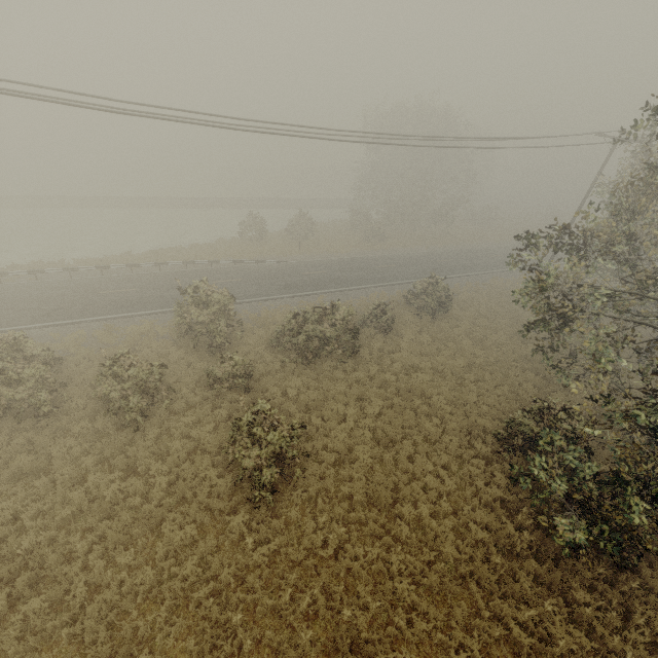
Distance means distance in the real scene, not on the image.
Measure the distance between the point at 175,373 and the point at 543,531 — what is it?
52.9ft

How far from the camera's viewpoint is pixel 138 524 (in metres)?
9.94

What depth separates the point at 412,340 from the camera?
2073 cm

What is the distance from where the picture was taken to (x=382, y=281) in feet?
92.9

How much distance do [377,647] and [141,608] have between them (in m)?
5.93

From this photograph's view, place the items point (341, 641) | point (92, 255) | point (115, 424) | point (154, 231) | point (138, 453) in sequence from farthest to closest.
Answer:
1. point (154, 231)
2. point (92, 255)
3. point (115, 424)
4. point (138, 453)
5. point (341, 641)

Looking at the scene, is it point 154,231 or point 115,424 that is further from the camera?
point 154,231

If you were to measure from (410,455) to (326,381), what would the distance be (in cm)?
517

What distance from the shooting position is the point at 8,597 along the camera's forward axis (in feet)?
27.3

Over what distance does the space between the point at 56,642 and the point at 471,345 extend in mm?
20394

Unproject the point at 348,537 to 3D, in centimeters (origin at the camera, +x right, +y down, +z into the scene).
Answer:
(57, 624, 986)

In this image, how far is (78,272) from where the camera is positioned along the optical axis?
84.7 feet

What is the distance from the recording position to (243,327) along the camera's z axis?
2031 centimetres

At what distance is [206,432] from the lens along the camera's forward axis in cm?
1292

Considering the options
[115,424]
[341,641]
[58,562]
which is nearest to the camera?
[341,641]

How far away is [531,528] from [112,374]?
15.8m

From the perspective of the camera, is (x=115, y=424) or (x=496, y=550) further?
(x=115, y=424)

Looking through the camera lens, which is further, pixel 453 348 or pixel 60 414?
pixel 453 348

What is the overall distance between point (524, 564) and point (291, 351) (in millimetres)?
12522
